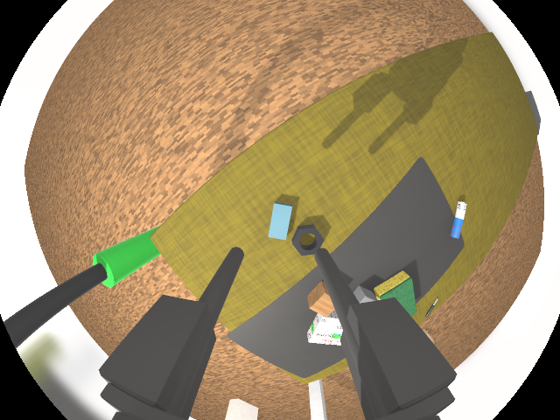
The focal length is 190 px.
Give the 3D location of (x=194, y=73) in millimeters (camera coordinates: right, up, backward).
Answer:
(-571, 917, -915)

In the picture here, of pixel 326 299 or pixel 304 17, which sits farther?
pixel 304 17

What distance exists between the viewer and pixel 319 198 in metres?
0.259

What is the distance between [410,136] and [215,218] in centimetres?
34.0

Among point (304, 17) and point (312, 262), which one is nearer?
point (312, 262)

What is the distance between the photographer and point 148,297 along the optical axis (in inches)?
47.85

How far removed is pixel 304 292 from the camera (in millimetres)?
284

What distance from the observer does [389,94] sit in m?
0.226

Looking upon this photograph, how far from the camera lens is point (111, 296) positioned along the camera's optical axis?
49.84 inches

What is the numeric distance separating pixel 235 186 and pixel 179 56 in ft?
4.673

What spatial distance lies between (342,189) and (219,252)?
211mm

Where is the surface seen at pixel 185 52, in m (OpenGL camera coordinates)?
(-0.691, 1.144, -0.882)

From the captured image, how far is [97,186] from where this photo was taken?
1.070 m

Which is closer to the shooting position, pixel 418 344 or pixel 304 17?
pixel 418 344

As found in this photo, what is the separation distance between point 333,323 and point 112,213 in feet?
5.608

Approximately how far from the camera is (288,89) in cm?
92.9

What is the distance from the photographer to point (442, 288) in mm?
280

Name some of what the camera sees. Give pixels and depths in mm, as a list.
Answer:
- battery (458, 220): 237 mm
- nut (307, 248): 260 mm
- block (280, 220): 249 mm
- sponge (399, 290): 245 mm
- plug (430, 308): 284 mm
